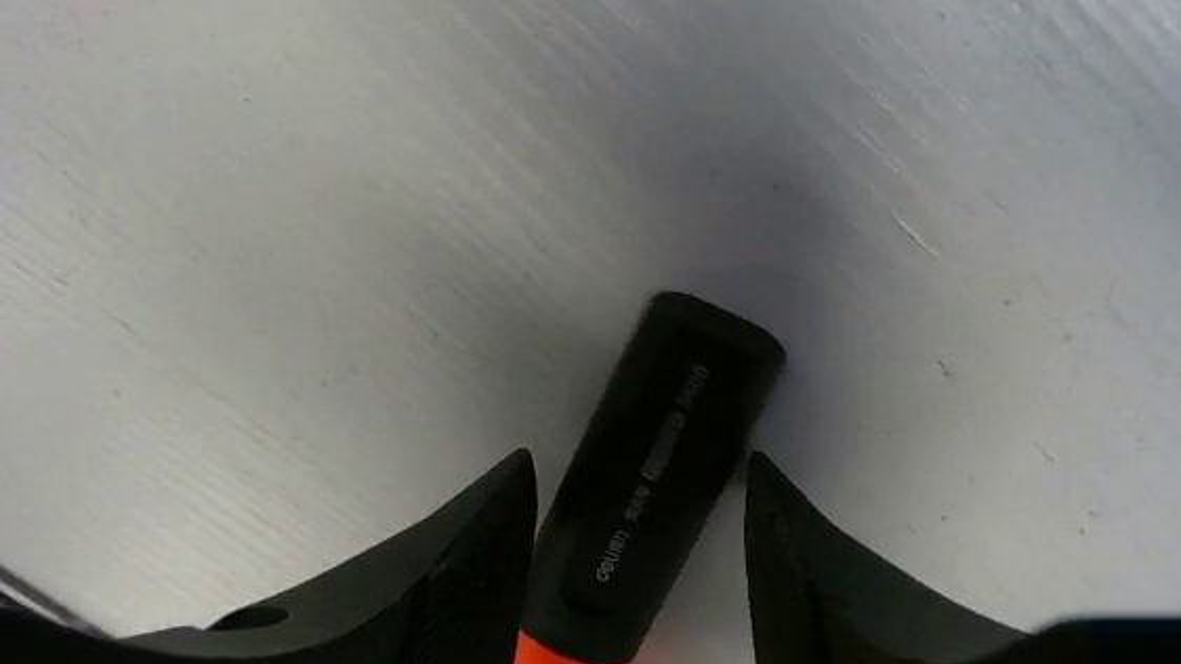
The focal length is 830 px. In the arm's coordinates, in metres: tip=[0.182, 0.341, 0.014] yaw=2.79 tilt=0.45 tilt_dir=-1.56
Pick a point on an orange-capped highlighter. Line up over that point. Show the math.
Orange-capped highlighter: at (688, 389)
Going straight down, the gripper lands at: (638, 473)
Error right in the picture ≈ 0.010 m
Error up in the picture ≈ 0.020 m
Picture right, in the arm's axes = (cos(yaw), sin(yaw)) = (cos(2.79), sin(2.79)) = (-0.939, 0.344)
Picture up, in the arm's axes = (-sin(yaw), cos(yaw)) = (-0.344, -0.939)
Move = error right × picture right + error up × picture up = 0.010 × (-0.939, 0.344) + 0.020 × (-0.344, -0.939) = (-0.016, -0.015) m
New position = tip + move = (0.182, 0.341) + (-0.016, -0.015) = (0.166, 0.326) m
Distance to move = √((-0.016)² + (-0.015)²) = 0.022 m
Lined up before the move (within 0.02 m)? 0.022 ≥ 0.02, so no
